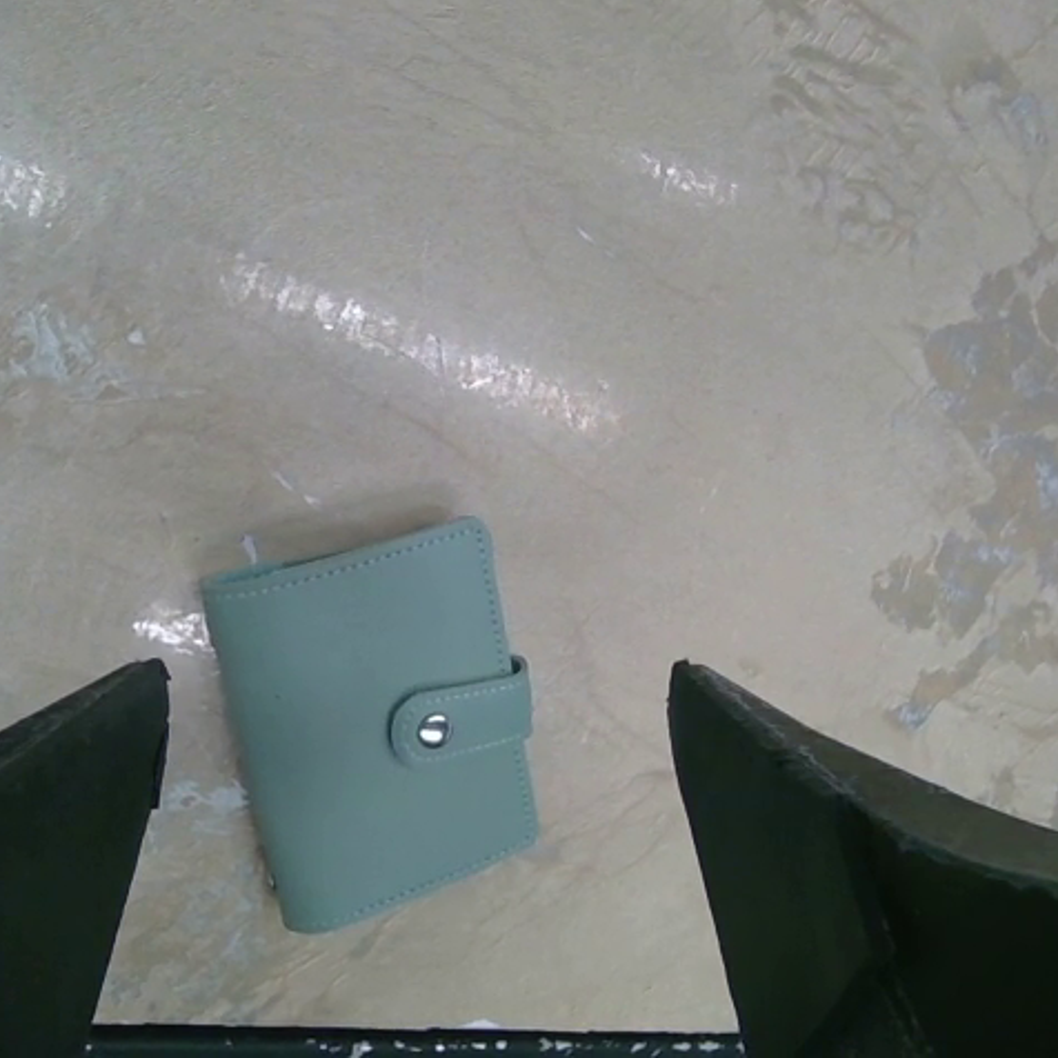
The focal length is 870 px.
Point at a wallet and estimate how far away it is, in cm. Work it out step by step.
Pixel: (376, 692)
Edges: (241, 759), (529, 693)
Apparent span = sqrt((529 - 241)^2 + (759 - 693)^2) = 295 px
Physical span: about 8.0 cm
Distance from the camera = focal length * physical span / apparent span = 870 * 8.0 / 295 = 23.6 cm
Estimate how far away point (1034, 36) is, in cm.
27.5
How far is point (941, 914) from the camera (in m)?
0.066
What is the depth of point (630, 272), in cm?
24.4
